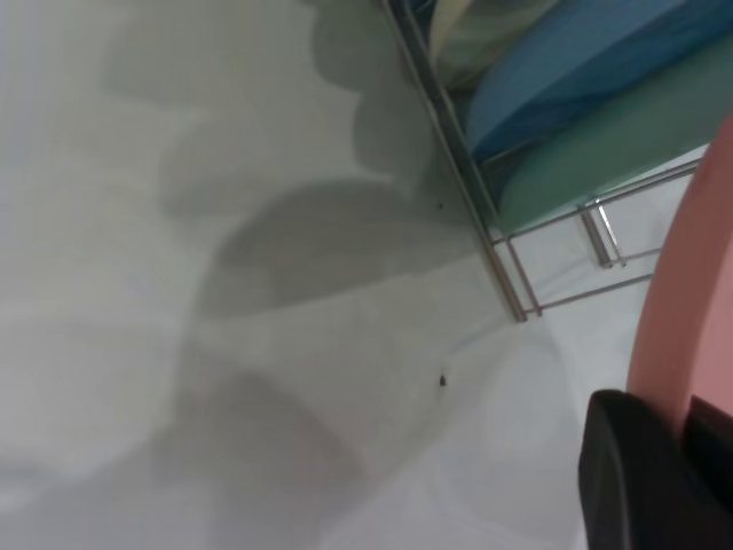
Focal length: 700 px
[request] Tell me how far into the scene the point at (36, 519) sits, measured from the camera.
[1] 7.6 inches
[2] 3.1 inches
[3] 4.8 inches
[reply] 1
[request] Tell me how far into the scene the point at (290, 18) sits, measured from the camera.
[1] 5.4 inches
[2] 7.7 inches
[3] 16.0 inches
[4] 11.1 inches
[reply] 4
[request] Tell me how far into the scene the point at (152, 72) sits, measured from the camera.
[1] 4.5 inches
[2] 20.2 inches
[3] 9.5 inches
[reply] 3
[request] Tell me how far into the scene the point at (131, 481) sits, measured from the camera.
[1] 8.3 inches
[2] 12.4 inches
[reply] 1
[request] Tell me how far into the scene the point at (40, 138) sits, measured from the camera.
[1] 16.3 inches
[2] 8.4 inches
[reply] 2
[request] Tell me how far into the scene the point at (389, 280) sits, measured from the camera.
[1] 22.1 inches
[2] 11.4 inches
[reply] 2
